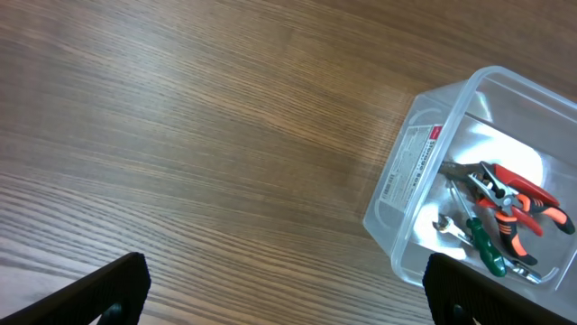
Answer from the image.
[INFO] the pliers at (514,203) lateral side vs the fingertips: right
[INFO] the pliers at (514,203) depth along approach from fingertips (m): 0.21
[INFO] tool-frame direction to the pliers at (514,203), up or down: down
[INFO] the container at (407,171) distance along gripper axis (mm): 165
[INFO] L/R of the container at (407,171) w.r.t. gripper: right
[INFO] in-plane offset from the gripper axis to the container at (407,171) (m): right 0.11, down 0.05
